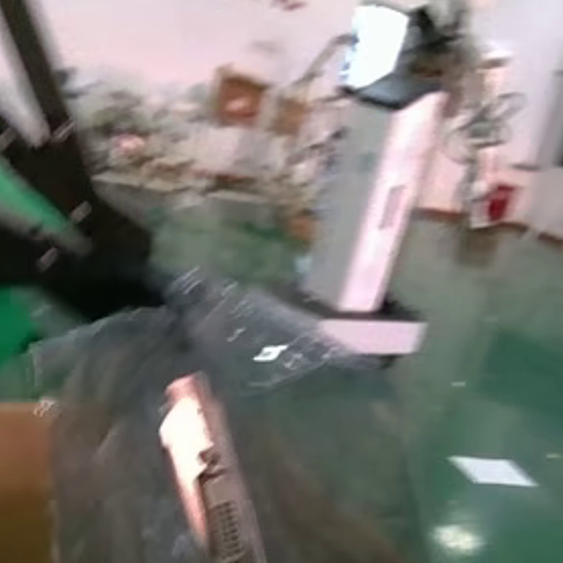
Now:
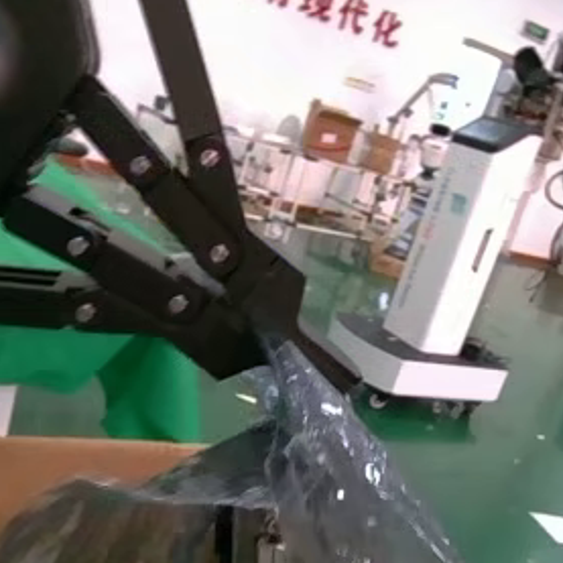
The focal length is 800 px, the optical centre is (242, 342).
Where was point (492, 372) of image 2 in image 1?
[409, 326]
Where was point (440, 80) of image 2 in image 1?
[343, 41]
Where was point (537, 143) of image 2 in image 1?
[436, 99]
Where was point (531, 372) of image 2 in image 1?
[448, 324]
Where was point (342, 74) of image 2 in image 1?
[246, 39]
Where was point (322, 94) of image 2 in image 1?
[230, 60]
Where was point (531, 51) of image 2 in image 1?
[424, 9]
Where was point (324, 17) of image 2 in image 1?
out of view
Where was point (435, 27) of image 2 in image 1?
out of view
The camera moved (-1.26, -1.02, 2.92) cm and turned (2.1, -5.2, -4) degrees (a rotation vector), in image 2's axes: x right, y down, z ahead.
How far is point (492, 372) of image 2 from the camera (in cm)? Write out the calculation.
Same point in image 1: (409, 326)
Lens distortion: small
Without the rotation = (409, 326) rotated by (-2.1, 5.2, 4) degrees = (486, 370)
Parallax in x = 486 − 492 = -6 px, too small to triangulate
Depth ≈ 330.1 cm
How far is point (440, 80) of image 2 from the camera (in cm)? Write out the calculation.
Same point in image 1: (343, 41)
Lens distortion: small
Without the rotation = (343, 41) rotated by (-2.1, 5.2, 4) degrees = (436, 80)
Parallax in x = 436 − 440 = -4 px, too small to triangulate
Depth ≈ 626.7 cm
